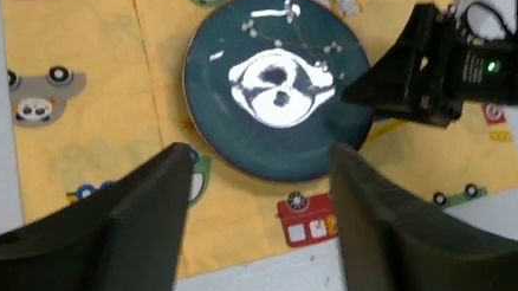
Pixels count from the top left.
my fingertips and the plate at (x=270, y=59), less than 200 millimetres apart? Return a boolean.
Answer: False
how far is the hand from the yellow placemat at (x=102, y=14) at the finger tips
(Unit: millimeters)
Answer: 385 millimetres
